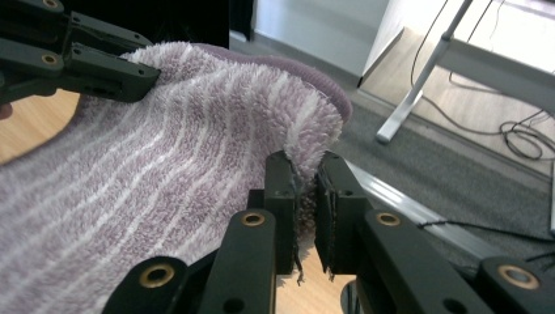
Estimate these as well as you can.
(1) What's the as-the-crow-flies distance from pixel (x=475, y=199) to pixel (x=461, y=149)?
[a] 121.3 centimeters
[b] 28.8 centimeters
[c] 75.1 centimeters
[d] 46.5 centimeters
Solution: b
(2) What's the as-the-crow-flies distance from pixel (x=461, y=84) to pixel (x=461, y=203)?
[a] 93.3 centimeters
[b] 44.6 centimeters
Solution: a
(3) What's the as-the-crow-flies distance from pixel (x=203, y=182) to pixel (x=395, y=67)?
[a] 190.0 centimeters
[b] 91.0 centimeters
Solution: a
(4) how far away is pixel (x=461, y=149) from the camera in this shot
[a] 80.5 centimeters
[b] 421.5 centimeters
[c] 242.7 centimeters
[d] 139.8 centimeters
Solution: d
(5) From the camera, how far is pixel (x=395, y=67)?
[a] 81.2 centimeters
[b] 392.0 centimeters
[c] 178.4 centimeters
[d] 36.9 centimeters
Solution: c
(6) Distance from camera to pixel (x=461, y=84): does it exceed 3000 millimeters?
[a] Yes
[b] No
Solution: b
